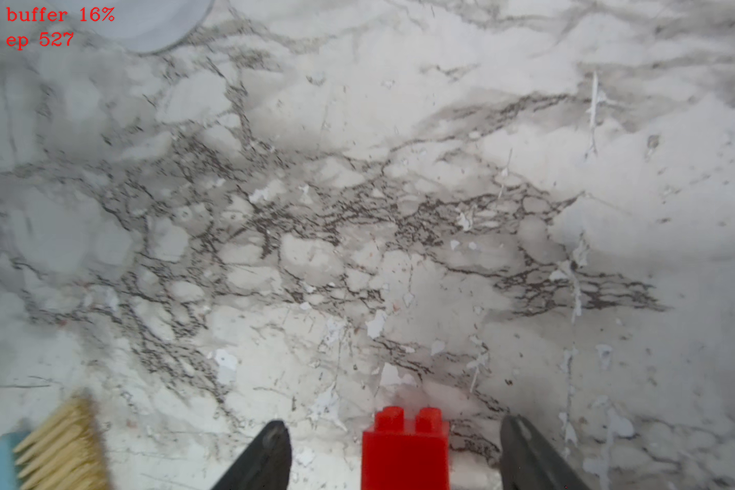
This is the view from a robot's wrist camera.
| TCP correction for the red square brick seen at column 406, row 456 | 0.6 cm right, then 3.3 cm down. |
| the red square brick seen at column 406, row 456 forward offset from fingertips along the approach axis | 1.8 cm. |
